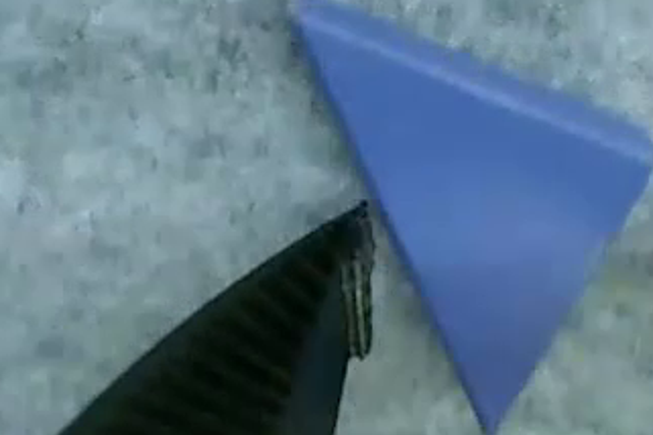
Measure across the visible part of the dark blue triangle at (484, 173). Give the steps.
True span ≈ 3.0 cm
Edge pixels: (386, 220), (608, 114)
Apparent span = sqrt((608 - 386)^2 + (220 - 114)^2) = 246 px
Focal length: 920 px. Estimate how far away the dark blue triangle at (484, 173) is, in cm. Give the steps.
Depth = focal length * true span / apparent span = 920 * 3.0 / 246 = 11.2 cm
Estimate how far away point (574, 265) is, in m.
0.114
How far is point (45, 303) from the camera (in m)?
0.128
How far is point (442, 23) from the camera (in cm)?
11.0
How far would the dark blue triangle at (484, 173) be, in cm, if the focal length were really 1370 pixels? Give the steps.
Depth = focal length * true span / apparent span = 1370 * 3.0 / 246 = 16.7 cm
